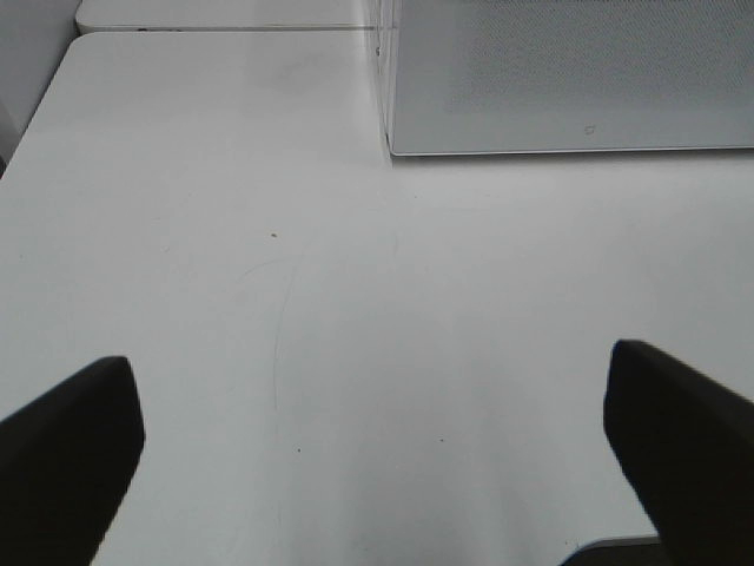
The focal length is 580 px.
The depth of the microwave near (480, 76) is 481 mm.
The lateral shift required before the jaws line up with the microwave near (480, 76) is 93 mm right.
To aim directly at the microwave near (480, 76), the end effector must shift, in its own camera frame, up.
